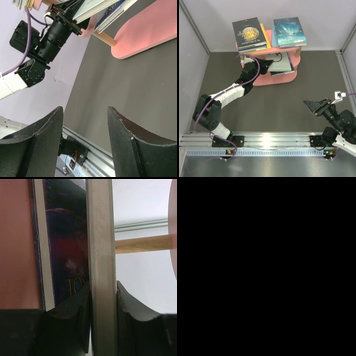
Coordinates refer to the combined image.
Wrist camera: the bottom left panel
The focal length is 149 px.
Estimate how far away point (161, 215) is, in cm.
71.6
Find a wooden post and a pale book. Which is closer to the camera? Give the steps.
Wooden post: pixel (142, 244), depth ≈ 29.6 cm
Pale book: pixel (100, 249), depth ≈ 10.5 cm
Depths: 10.5 < 29.6
Closer: pale book
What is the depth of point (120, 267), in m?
0.782
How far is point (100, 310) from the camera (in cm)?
10.3
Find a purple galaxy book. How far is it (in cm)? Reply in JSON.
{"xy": [65, 249], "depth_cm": 15.2}
